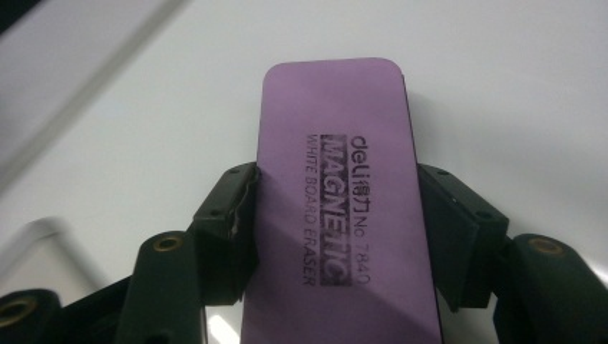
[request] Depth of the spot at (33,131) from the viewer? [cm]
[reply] 20.8 centimetres
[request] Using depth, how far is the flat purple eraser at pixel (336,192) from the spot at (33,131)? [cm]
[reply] 23.0 centimetres
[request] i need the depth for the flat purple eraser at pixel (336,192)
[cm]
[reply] 8.4 centimetres
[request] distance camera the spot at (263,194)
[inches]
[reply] 3.4 inches
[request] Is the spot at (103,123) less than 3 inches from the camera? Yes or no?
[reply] No
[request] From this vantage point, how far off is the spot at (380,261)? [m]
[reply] 0.077 metres
